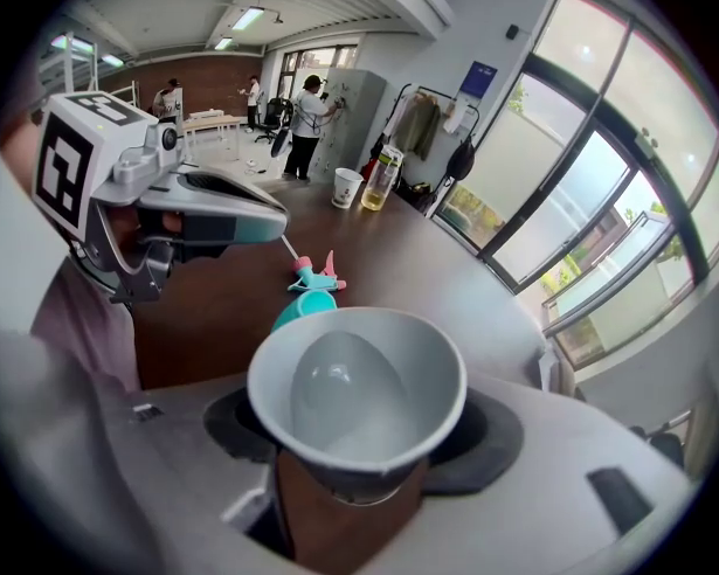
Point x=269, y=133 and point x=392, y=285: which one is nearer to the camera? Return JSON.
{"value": "point x=392, y=285"}
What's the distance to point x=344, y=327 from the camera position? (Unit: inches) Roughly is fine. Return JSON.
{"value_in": 4}
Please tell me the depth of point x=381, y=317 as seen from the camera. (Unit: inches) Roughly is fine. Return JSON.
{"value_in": 4}
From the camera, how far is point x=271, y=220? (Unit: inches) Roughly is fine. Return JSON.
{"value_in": 5}
